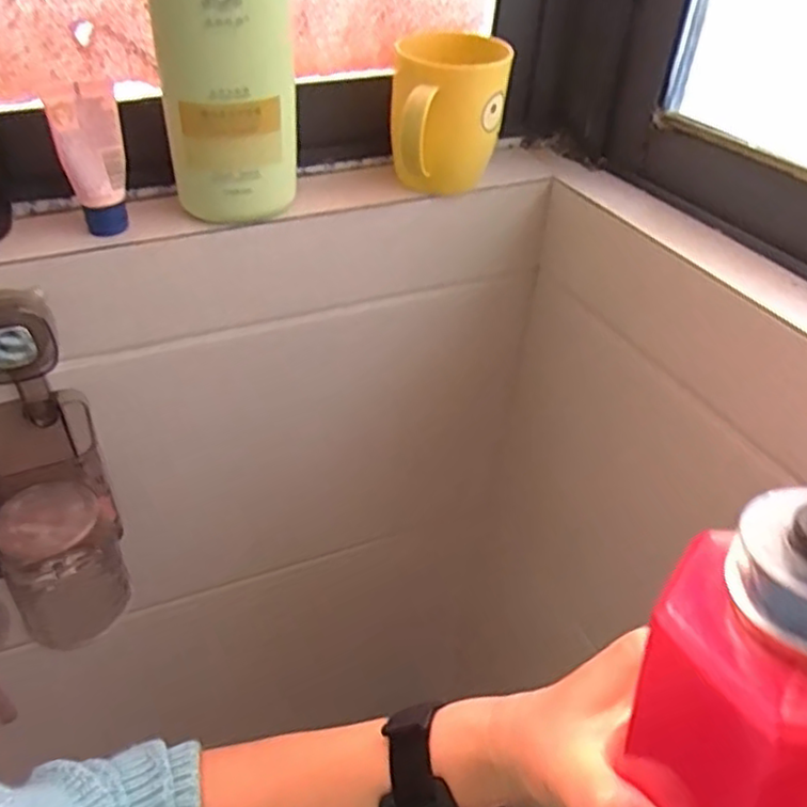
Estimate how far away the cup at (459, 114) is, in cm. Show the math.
Edges: (449, 31), (449, 196)
Actual size ≈ 12.2 cm
Size in pixels = 196 − 31 = 165 px
Focal length ≈ 700 px
Distance = focal length × actual size / size in pixels = 700 × 12.2 / 165 = 51.8 cm
